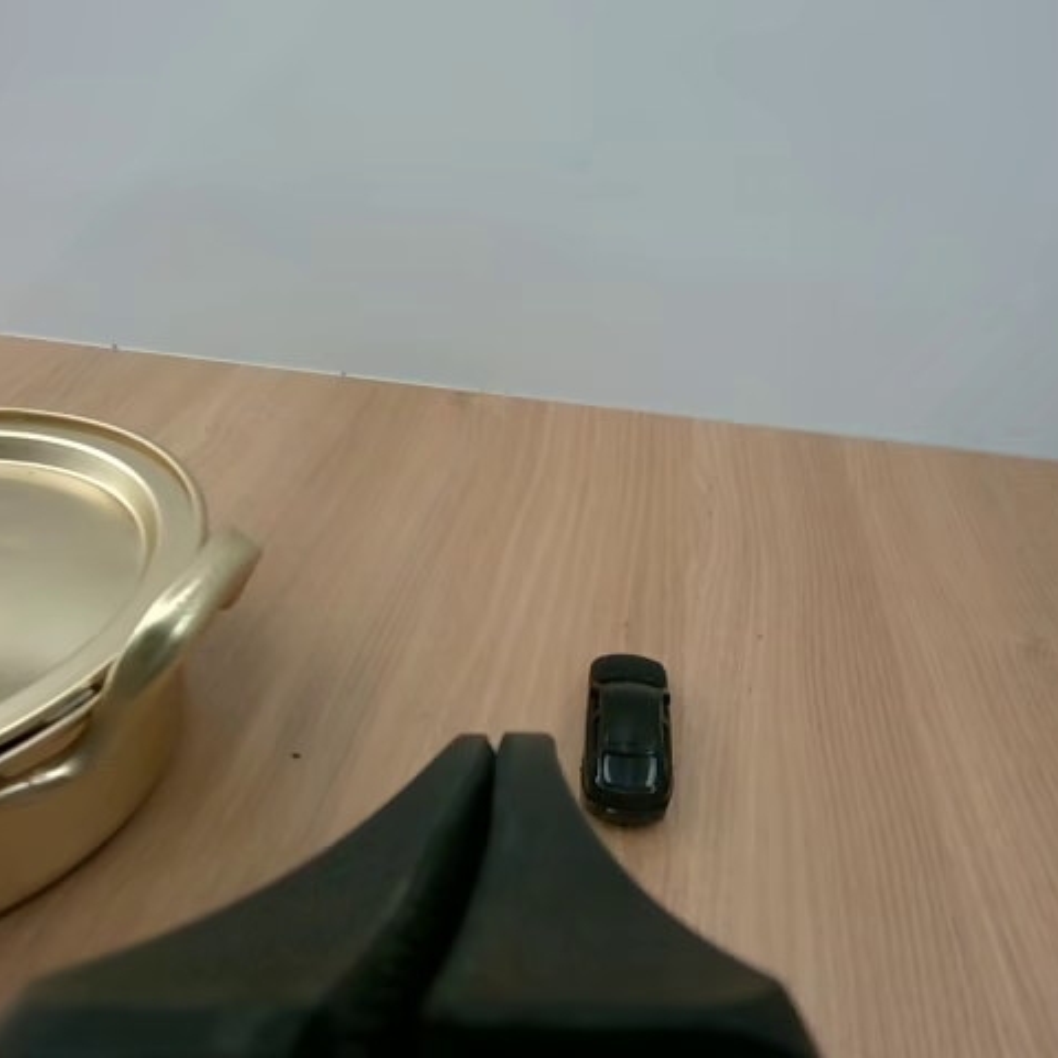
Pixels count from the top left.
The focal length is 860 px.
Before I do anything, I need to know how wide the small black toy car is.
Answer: roughly 26 mm
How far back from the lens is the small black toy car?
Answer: roughly 260 mm
